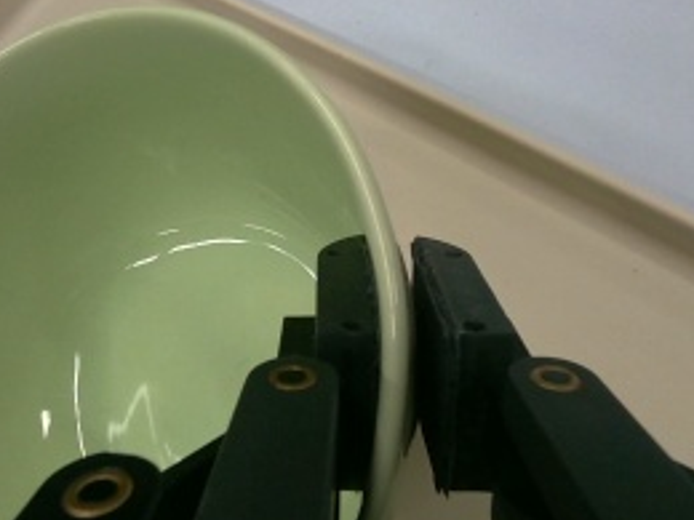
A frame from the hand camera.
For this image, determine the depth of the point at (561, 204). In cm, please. 14.4 centimetres
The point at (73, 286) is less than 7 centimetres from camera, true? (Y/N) N
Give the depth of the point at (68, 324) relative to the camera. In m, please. 0.121 metres
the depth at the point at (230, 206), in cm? 11.6 centimetres
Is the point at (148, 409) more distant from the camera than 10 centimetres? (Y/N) Y
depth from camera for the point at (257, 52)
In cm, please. 7.9 centimetres
